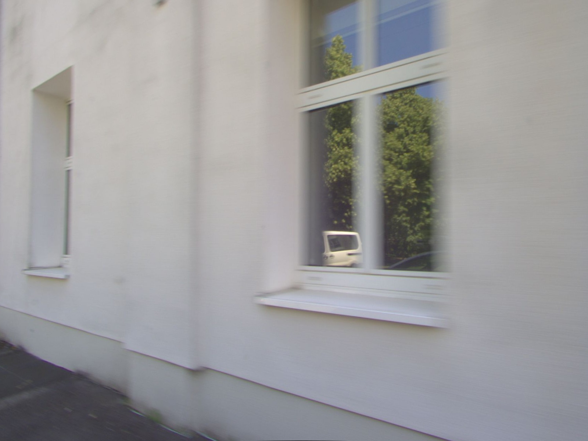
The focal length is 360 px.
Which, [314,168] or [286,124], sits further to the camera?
[314,168]

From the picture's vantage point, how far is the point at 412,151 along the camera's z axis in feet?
22.9

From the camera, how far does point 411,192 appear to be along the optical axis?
6.57 m

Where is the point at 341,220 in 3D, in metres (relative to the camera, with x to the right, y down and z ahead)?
(0.95, 0.01, 7.09)

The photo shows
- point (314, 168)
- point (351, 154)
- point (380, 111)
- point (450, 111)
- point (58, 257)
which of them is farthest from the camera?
point (351, 154)

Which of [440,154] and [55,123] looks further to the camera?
[440,154]

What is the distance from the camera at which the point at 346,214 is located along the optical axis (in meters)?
7.28

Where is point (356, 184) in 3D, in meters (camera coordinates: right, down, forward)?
(1.34, -0.74, 7.69)

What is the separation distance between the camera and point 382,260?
7.65 feet

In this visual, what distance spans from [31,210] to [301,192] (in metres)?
4.01

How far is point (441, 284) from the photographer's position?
14.9ft

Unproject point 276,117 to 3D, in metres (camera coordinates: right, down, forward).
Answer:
(-0.12, -0.69, 2.52)

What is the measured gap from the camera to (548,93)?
1522mm

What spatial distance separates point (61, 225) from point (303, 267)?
4006 mm

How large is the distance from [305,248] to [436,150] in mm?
5056

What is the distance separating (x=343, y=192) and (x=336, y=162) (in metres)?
0.61

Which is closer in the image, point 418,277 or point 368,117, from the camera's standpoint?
point 368,117

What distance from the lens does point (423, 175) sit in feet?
21.1

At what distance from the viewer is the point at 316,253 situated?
3.01 meters

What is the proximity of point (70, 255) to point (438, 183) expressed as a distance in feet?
19.1

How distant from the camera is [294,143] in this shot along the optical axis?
2.69 meters

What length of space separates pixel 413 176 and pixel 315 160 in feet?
13.6

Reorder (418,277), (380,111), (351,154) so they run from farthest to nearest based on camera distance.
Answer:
(351,154), (418,277), (380,111)
